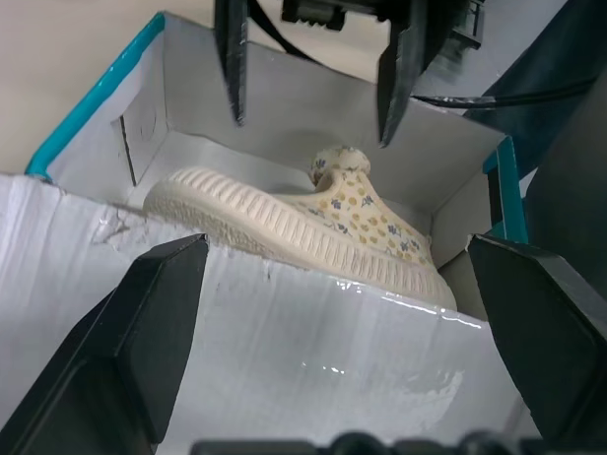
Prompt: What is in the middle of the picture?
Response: A floral-patterned shoe

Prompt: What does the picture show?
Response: A robot gripper is positioned over an open white box with blue-green edges that holds a floral-patterned shoe with a thick, ridged, pale sole.

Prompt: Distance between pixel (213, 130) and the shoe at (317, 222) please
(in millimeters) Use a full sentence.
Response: The direct distance between pixel (213, 130) and the shoe at (317, 222) works out to 115 mm.

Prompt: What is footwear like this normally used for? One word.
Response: Walking

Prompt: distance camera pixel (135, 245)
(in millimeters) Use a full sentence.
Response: From where the picture was taken, pixel (135, 245) is about 133 mm away.

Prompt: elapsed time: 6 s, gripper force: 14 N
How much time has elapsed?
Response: The elapsed time is 6 seconds.

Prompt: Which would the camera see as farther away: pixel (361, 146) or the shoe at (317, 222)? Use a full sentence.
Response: Checking pixel (361, 146) against the shoe at (317, 222), the farther from the camera turns out to be pixel (361, 146).

